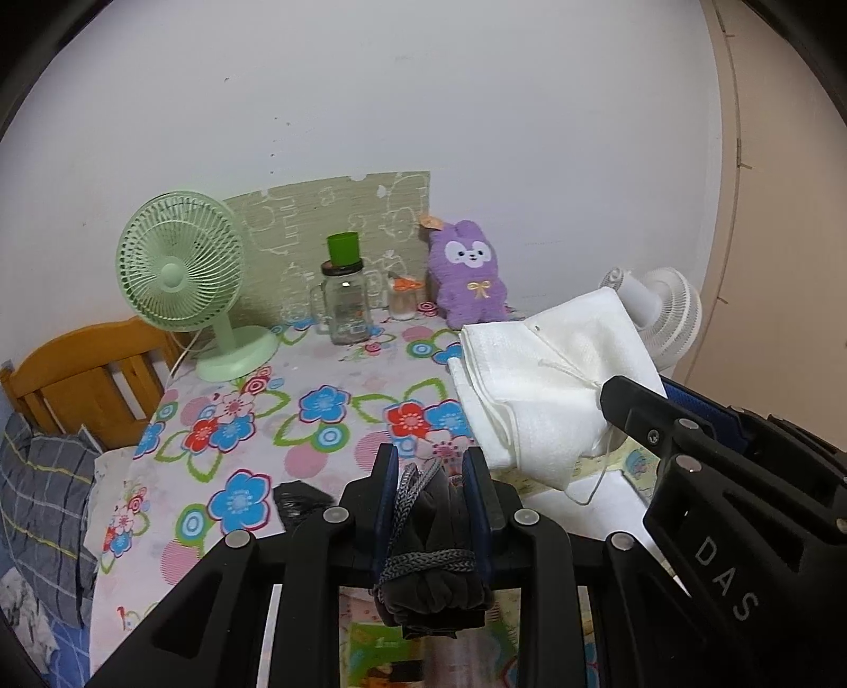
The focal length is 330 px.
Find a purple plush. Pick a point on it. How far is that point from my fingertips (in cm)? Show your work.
Where the fingertips would meet: pixel (426, 454), depth ≈ 13.1 cm
Purple plush: pixel (463, 259), depth ≈ 57.1 cm
Ahead = object depth - fingertip depth = 57.1 - 13.1 = 44.0 cm
Right of the fingertips ≈ 6.8 cm
Down from the fingertips ≈ -23.7 cm
Distance = √(ahead² + right² + down²) = √(44.0² + 6.8² + (-23.7)²) = 50.4 cm
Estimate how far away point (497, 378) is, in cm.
12.8
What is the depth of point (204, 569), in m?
0.051
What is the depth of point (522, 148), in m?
0.558
